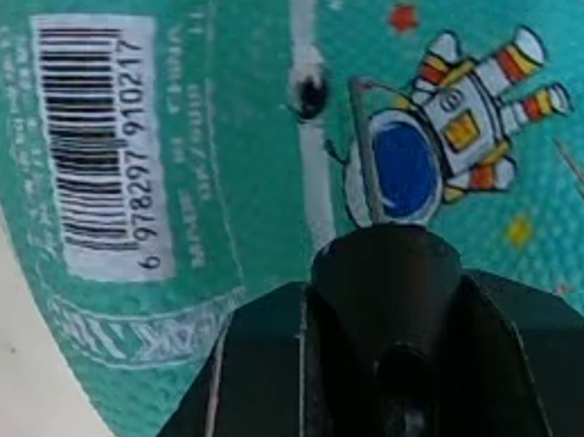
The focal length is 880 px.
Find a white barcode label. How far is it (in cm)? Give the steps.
Pixel: (91, 55)
Endpoints: (92, 13), (114, 280)
Size in pixels = sqrt((114 - 92)^2 + (280 - 13)^2) = 268 px
Physical size: about 3.3 cm
Depth = focal length * physical size / size in pixels = 880 * 3.3 / 268 = 10.8 cm
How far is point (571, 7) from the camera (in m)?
0.12
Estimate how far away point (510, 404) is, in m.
0.08
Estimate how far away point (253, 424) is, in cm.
7.0
